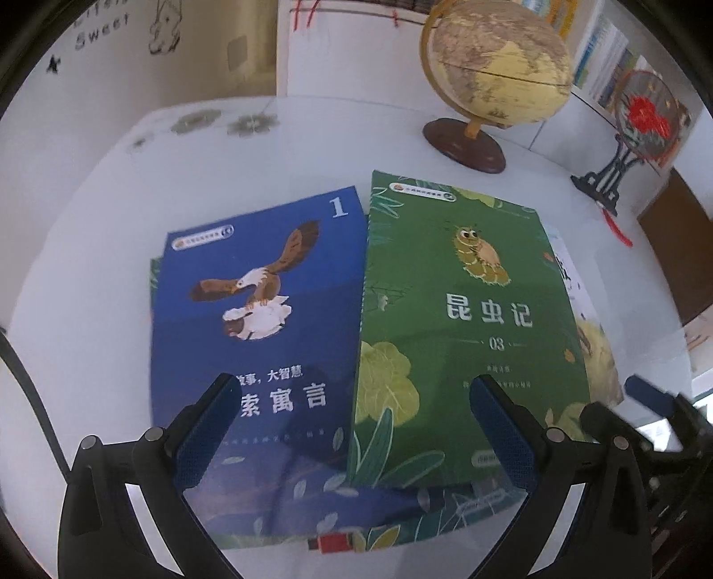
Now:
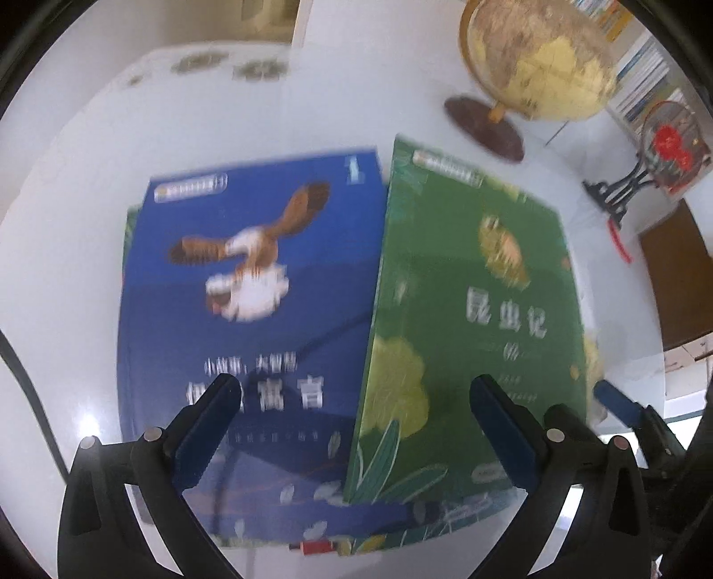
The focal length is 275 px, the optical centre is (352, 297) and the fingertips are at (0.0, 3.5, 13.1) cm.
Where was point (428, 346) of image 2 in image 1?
[413, 346]
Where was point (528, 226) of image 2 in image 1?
[505, 229]
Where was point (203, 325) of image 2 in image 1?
[222, 350]
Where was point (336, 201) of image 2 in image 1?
[325, 236]
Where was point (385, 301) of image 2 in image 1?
[369, 312]
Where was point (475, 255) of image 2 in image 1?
[453, 263]
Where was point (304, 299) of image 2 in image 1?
[305, 319]
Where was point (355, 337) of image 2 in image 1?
[350, 347]
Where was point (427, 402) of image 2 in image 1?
[416, 393]
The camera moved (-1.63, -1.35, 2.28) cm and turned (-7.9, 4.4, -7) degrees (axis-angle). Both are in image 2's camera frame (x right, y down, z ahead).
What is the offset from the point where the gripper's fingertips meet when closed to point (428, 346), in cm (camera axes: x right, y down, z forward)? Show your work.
Match in image 1: (413, 346)
Lens distortion: small
With the camera's turn undone = (413, 346) rotated by (7.9, -4.4, 7) degrees = (386, 313)
Shift in x = 386 − 428 = -42 px
Pixels from centre = 386 − 352 = 34 px
Depth = (focal length × move right − pixels from centre × move ahead) ÷ shift = (275 × (-1.63) − 34 × 2.28) ÷ (-42) = (-448.25 − 77.52) ÷ (-42) = -525.77 ÷ (-42) = 12.5 cm
Right of the camera ≈ 3.6 cm
Down from the camera ≈ 2.3 cm
From the fingertips = (right, down, depth) − fingertips = (3.6, 2.3, 12.5) − (0.0, 3.5, 13.1) = (3.6, -1.2, -0.6) cm
Would closing now pinch that exact spot? maybe
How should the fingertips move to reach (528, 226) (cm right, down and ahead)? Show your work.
Match in image 1: (505, 229)
Lens distortion: too large to triangulate
Depth ≈ 17.2 cm
Right of the camera ≈ 13.3 cm
Down from the camera ≈ -5.3 cm
From the fingertips = (right, down, depth) − fingertips = (13.3, -5.3, 17.2) − (0.0, 3.5, 13.1) = (13.3, -8.8, 4.1) cm
Would closing now pinch that exact spot? no
